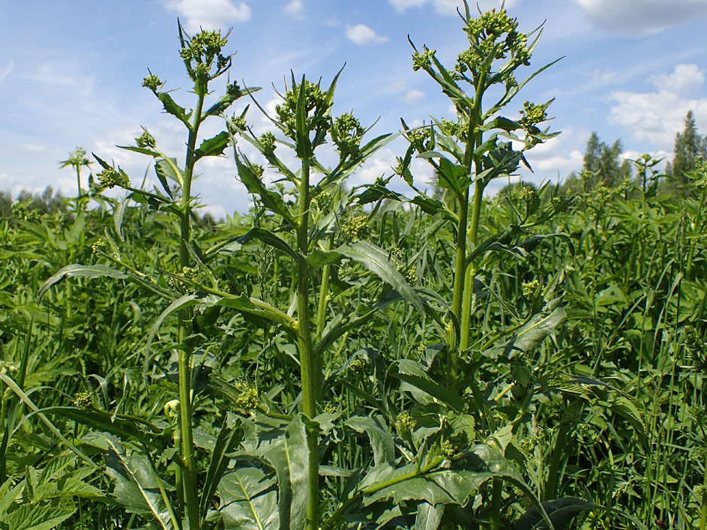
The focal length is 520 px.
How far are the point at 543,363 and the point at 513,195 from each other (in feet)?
3.57

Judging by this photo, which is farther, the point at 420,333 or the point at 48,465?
the point at 420,333

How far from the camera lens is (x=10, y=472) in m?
2.15

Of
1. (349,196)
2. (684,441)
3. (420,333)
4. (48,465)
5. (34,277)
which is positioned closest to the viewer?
(349,196)

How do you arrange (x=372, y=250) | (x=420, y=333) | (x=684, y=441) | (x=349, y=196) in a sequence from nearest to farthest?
1. (x=372, y=250)
2. (x=349, y=196)
3. (x=684, y=441)
4. (x=420, y=333)

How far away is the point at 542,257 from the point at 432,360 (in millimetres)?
1876

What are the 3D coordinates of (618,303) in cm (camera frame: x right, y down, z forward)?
(149, 22, 293)

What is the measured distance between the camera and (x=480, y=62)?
176 cm

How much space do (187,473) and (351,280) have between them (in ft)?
2.76

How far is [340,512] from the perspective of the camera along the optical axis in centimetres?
146

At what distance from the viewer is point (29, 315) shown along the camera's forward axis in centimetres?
294

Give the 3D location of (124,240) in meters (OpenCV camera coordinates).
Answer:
(-0.84, -0.09, 1.89)

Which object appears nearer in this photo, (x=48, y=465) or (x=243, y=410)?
(x=243, y=410)

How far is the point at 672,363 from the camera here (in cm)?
240

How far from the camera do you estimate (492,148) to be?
1.72 m

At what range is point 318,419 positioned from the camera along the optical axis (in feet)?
4.39

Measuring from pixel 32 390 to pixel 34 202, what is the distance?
333 centimetres

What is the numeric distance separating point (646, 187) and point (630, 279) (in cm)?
81

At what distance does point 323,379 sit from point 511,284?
79.6 inches

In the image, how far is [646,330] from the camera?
2770mm

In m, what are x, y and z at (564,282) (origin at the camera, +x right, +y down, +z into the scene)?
(0.99, 0.08, 2.44)

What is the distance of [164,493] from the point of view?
1696 mm
